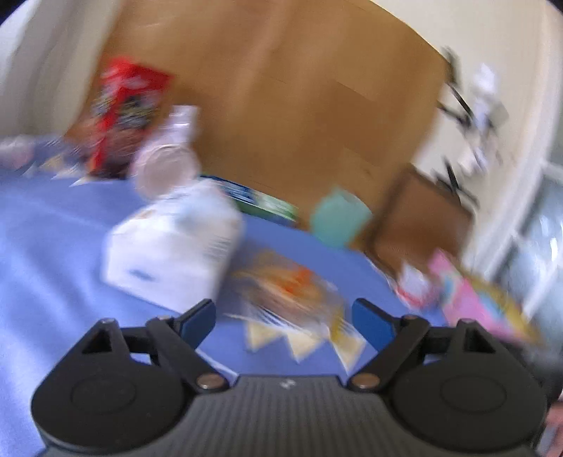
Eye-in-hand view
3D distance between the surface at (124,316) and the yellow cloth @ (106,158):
no yellow cloth in view
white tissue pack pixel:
(169,253)
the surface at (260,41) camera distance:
0.38 m
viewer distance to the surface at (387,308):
0.32 m
